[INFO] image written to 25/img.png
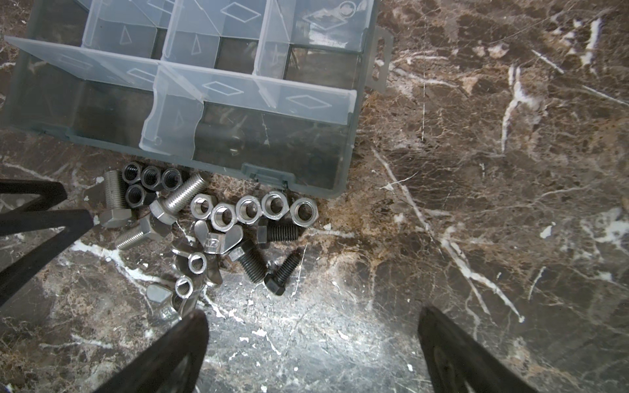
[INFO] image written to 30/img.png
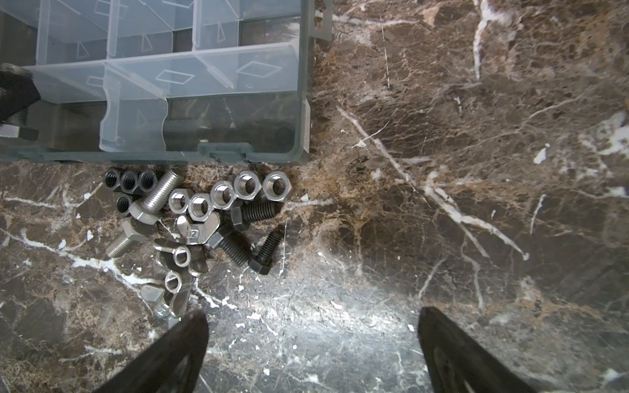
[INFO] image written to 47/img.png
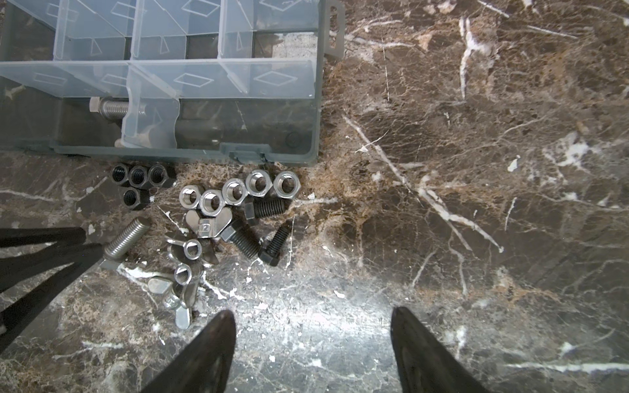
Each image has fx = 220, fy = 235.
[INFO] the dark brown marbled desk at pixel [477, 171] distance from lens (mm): 190
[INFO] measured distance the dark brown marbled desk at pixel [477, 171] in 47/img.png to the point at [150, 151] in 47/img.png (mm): 272
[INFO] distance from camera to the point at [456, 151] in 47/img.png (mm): 194
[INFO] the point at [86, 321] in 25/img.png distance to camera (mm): 219
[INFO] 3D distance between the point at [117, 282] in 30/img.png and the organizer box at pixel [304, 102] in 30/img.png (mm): 252
